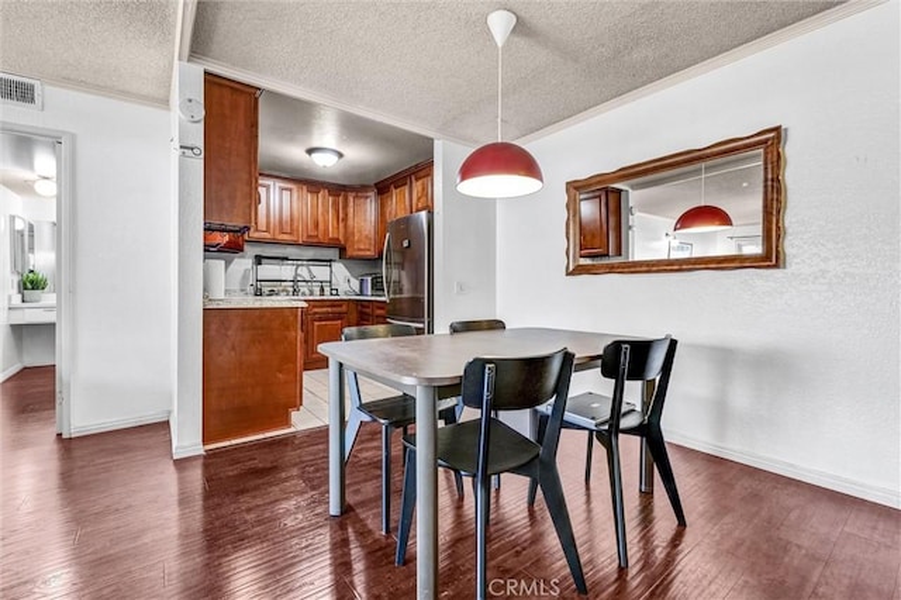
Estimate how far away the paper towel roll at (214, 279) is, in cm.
316.0
